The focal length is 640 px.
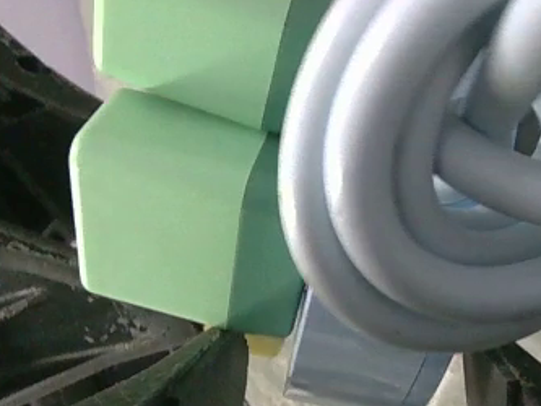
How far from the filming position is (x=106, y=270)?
0.130 m

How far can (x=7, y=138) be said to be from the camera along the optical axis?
0.207 metres

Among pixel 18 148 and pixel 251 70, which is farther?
pixel 18 148

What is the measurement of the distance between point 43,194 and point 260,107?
0.121 metres

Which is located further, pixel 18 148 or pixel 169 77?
pixel 18 148

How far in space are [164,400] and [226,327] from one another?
0.032 meters

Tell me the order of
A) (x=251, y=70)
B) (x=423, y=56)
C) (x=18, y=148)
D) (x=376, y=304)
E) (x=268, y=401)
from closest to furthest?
(x=423, y=56)
(x=376, y=304)
(x=251, y=70)
(x=18, y=148)
(x=268, y=401)

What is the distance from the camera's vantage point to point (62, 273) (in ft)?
0.501

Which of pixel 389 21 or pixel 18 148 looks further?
pixel 18 148

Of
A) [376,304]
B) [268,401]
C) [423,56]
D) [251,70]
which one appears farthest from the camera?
[268,401]

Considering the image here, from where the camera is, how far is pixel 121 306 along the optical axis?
0.154m

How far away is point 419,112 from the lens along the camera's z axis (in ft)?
0.222

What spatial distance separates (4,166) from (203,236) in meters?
0.120

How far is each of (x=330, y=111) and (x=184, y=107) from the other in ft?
0.180

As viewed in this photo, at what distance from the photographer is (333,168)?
7.3 cm

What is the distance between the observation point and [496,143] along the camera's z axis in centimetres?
7.0

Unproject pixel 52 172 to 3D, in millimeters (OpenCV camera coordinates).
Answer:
(-65, -9, 208)

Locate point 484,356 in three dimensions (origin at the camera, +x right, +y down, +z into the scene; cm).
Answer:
(4.0, 2.8, 11.3)

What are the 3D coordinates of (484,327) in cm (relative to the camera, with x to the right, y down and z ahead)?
(3.1, 1.8, 8.8)

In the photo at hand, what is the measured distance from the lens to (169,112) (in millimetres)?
121

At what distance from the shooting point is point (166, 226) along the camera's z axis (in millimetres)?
120

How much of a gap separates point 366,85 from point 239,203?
2.01 inches
